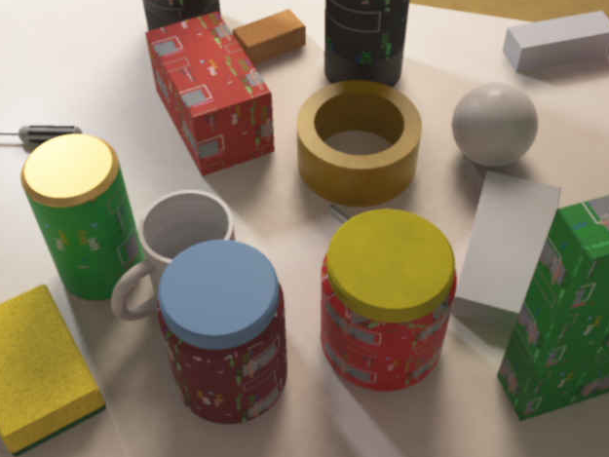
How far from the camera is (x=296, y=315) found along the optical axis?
624 millimetres

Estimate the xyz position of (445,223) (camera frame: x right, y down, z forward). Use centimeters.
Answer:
(11.7, -0.4, 67.7)

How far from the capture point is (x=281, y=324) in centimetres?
51.4

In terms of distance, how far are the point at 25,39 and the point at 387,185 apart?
0.41m

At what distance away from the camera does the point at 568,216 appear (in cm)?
43.7

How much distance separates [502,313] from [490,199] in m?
0.10

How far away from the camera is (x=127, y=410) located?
57.7 centimetres

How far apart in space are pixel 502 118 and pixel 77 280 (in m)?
0.36

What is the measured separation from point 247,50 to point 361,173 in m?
0.21

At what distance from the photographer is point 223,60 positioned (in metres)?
0.70

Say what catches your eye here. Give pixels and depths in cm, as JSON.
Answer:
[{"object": "box", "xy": [271, 36], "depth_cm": 78.9}, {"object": "jar", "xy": [386, 299], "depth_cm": 50.7}]

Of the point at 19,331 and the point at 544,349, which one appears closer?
the point at 544,349

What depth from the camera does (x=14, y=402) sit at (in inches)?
21.60

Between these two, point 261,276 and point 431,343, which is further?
point 431,343

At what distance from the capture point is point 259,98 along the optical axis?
671 millimetres

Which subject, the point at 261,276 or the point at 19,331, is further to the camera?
the point at 19,331

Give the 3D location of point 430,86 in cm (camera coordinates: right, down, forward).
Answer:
(12.0, -13.6, 78.0)

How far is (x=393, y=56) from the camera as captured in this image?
0.75 meters
